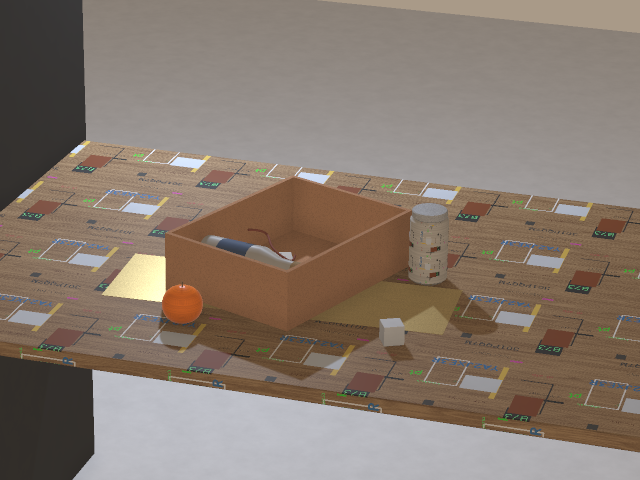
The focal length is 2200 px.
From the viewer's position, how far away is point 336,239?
4503 millimetres

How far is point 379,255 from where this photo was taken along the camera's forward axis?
431.3 centimetres

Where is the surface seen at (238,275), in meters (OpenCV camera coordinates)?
(-0.154, 0.067, 4.153)

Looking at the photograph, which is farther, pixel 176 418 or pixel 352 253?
pixel 176 418

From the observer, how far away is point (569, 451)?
5424 millimetres

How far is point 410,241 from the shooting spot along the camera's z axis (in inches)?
169.77

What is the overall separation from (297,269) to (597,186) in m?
3.14

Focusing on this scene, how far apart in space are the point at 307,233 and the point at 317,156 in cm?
276.0

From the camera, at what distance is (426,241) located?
428.3 centimetres

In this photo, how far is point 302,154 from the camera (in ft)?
23.98

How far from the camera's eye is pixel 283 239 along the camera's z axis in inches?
177.98

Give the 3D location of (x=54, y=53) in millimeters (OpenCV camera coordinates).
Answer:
(-581, -408, 4817)

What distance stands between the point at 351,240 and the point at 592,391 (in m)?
0.59

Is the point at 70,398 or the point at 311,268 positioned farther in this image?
the point at 70,398

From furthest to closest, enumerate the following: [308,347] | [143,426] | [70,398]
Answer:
1. [143,426]
2. [70,398]
3. [308,347]

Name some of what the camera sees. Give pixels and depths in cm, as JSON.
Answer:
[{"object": "jar", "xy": [428, 244], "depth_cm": 428.5}]

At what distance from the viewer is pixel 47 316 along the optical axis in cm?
416.6

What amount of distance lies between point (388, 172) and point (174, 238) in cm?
299.0
